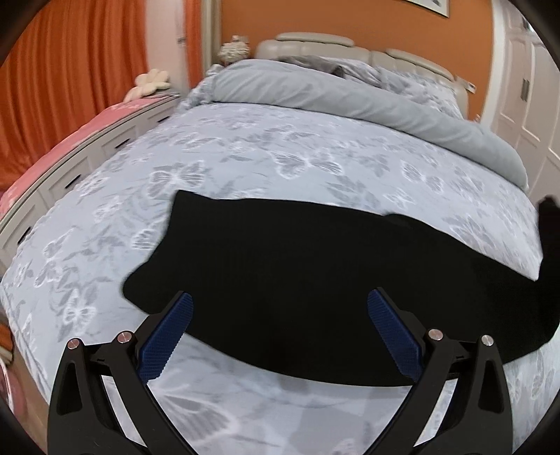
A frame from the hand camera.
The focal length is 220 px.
Need depth of the butterfly-print grey bed cover @ (245,154) from the camera. Use m. Roughly is fine.
0.46 m
Give an estimate of the distance between the butterfly-print grey bed cover @ (245,154) and the black fabric pants @ (315,280). Use m. Roughly is fine.
0.34 m
From the camera, how far is the black fabric pants @ (315,280) (m)? Roughly is fine.
0.22 m
From where this photo was taken, how far away is the spot at pixel (442,161) (m)? Roughly is fine.
0.53 m
What's nearer the camera in this picture, the spot at pixel (237,192) or the spot at pixel (387,273)?
The spot at pixel (387,273)
Identify the one closer to the camera: the spot at pixel (146,337) or the spot at pixel (288,214).
The spot at pixel (146,337)
